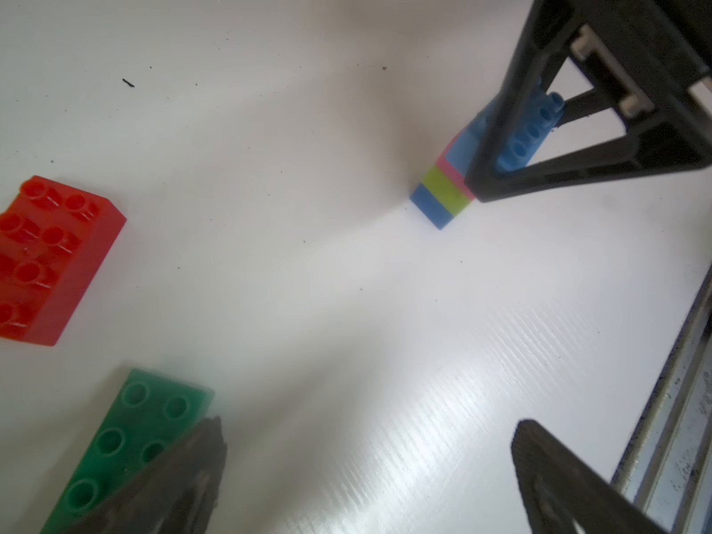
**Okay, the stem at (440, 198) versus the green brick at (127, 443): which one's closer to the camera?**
The green brick

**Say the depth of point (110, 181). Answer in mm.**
164mm

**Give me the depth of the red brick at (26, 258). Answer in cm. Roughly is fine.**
13cm

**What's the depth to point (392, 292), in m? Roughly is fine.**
0.18m

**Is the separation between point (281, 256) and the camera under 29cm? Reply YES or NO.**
YES

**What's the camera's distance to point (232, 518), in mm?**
135mm

